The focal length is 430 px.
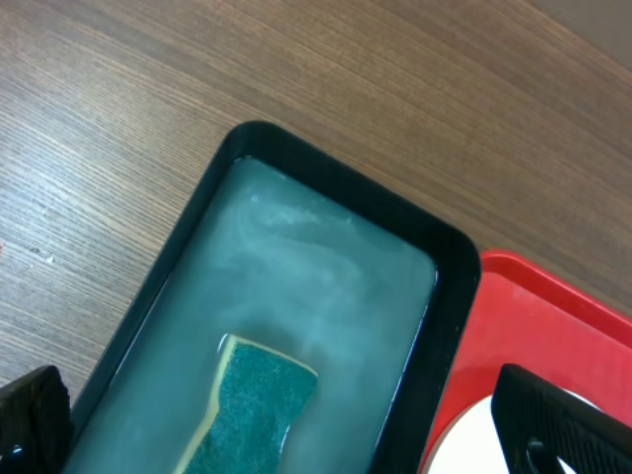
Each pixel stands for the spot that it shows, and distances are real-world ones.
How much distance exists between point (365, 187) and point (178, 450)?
0.20 meters

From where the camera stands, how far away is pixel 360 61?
348 mm

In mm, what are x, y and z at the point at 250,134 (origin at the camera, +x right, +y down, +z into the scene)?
(-41, -64, 267)

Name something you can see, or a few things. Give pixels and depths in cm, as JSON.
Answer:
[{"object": "green sponge", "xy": [256, 415], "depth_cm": 23.7}]

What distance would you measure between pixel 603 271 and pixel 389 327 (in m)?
0.21

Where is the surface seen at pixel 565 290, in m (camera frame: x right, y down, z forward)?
(0.189, 0.041, 0.339)

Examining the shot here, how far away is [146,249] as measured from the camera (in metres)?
0.26

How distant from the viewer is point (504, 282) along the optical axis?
13.31 inches

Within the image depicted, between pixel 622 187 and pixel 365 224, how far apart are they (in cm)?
26.1

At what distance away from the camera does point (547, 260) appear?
1.186 ft

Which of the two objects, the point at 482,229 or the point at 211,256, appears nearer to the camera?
the point at 211,256

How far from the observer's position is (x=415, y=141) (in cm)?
34.7

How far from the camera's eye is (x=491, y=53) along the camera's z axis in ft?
1.29

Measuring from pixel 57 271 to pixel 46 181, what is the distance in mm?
58

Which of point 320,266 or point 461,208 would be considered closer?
point 320,266

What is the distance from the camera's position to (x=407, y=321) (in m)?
0.31

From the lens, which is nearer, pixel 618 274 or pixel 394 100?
pixel 394 100

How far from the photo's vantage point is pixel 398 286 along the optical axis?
1.018ft
